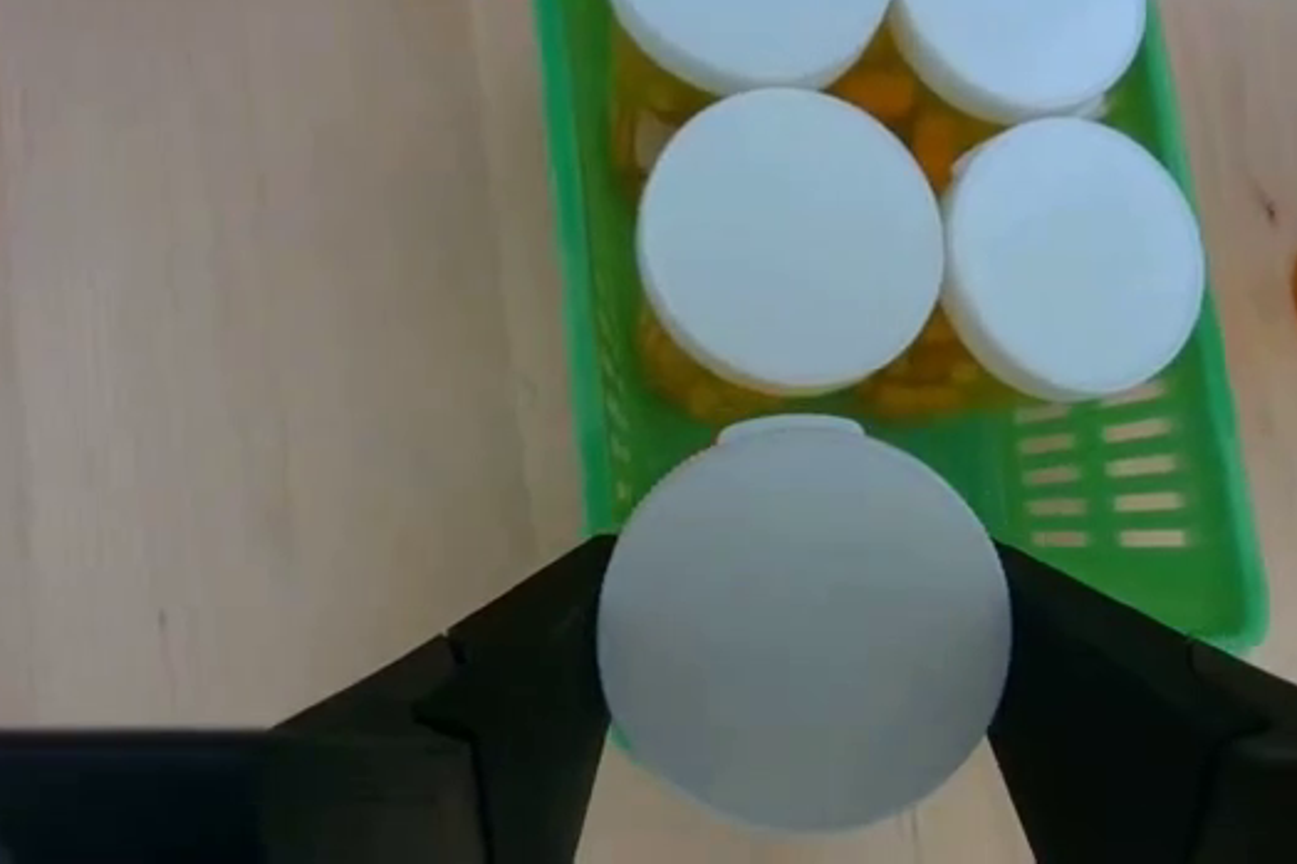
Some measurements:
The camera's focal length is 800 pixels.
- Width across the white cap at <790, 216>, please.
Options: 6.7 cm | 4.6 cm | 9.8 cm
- 4.6 cm
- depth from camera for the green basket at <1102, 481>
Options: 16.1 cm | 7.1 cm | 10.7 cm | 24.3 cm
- 16.1 cm
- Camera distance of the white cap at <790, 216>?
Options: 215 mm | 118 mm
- 118 mm
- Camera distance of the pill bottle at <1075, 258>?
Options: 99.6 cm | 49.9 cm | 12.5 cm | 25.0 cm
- 12.5 cm
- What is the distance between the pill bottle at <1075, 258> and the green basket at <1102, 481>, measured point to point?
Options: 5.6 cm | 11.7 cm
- 5.6 cm
